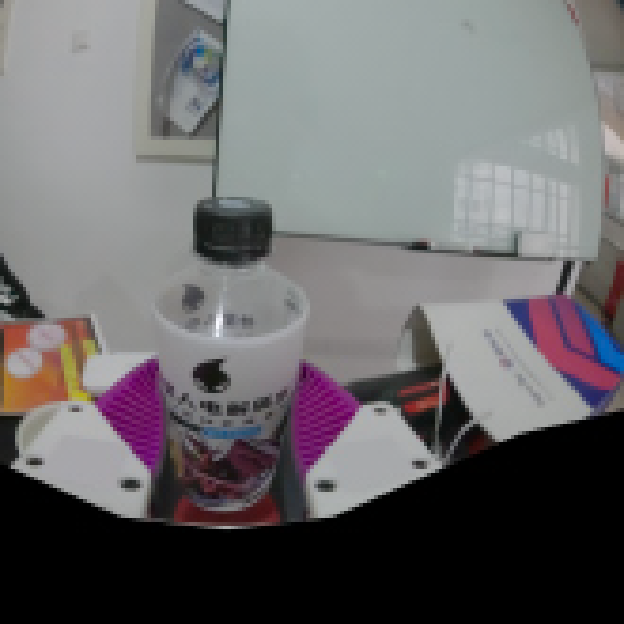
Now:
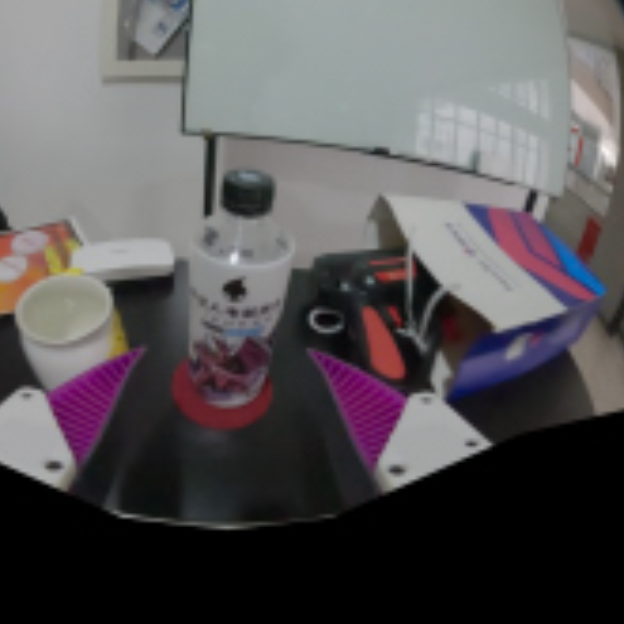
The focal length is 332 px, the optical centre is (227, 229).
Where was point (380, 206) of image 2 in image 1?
[416, 315]
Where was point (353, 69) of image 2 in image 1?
[392, 157]
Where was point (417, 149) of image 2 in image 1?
[458, 238]
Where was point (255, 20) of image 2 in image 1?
[288, 105]
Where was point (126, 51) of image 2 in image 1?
[160, 127]
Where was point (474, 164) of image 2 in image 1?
[515, 246]
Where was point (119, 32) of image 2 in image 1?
[152, 106]
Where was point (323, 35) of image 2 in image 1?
[360, 120]
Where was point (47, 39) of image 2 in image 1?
[80, 108]
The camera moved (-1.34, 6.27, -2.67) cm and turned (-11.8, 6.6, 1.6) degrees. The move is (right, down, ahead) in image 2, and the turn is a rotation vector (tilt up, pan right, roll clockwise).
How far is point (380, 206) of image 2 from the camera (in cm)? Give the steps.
In image 1: (416, 315)
Lens distortion: too large to triangulate
Depth ≈ 46.6 cm
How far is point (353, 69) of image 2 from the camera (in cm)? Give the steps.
In image 1: (392, 157)
Lens distortion: too large to triangulate
Depth ≈ 58.1 cm
